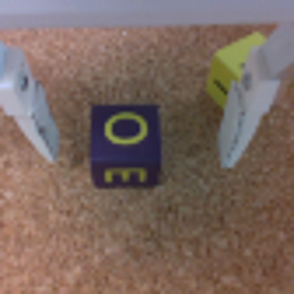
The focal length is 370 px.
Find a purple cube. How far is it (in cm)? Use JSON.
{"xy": [127, 145], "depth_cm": 18.0}
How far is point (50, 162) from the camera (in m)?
0.208
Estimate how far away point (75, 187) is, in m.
0.202
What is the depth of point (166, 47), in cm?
25.9
